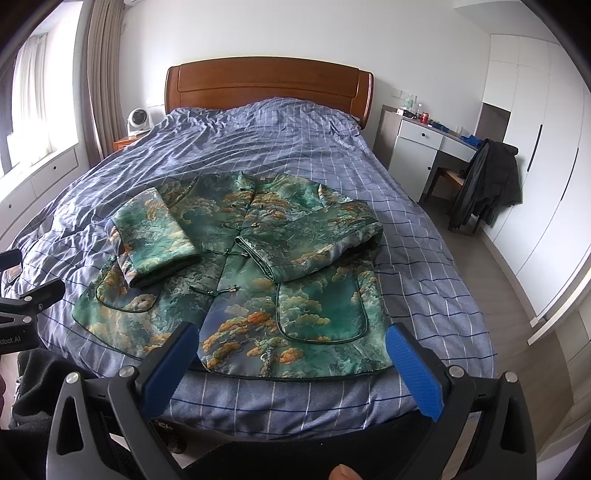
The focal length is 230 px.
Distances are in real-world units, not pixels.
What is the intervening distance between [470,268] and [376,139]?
1415 mm

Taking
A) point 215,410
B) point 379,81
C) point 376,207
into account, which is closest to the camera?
point 215,410

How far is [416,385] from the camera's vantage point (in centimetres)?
8.0

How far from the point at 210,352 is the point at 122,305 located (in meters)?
0.184

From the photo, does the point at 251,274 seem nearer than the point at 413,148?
Yes

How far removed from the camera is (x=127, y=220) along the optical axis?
1.362ft

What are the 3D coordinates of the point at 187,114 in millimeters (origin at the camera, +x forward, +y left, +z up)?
(1340, 791, 1047)

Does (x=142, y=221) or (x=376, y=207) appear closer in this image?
(x=142, y=221)

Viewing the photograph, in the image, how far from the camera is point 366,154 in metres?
1.153

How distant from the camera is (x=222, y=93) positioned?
4.858 feet

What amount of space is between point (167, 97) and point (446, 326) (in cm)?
235.7

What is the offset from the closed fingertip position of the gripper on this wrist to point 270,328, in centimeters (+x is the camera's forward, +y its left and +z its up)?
(17.6, 3.2, -6.8)

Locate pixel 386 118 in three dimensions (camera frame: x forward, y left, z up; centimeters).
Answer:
(161.4, -82.2, 119.0)

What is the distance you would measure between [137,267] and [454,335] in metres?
0.587

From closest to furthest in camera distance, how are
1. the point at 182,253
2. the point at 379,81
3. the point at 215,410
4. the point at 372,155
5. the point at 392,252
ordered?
the point at 215,410 → the point at 182,253 → the point at 392,252 → the point at 372,155 → the point at 379,81

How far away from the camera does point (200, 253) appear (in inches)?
16.16

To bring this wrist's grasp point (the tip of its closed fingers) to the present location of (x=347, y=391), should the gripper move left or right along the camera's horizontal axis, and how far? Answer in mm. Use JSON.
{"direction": "right", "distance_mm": 74}

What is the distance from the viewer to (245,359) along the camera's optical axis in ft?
0.845

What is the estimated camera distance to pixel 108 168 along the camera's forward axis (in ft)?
2.424

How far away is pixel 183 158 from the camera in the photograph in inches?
33.21

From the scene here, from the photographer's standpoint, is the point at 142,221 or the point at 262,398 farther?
the point at 142,221

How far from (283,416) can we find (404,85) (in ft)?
7.838

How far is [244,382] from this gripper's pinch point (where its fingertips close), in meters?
0.198

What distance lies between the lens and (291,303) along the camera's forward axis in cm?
34.0

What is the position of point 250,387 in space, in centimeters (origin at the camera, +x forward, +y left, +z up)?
(25.7, 5.5, -17.5)

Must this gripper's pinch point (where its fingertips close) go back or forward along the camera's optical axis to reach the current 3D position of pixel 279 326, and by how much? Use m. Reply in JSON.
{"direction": "forward", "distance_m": 0.180}

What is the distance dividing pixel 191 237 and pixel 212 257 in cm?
8.2
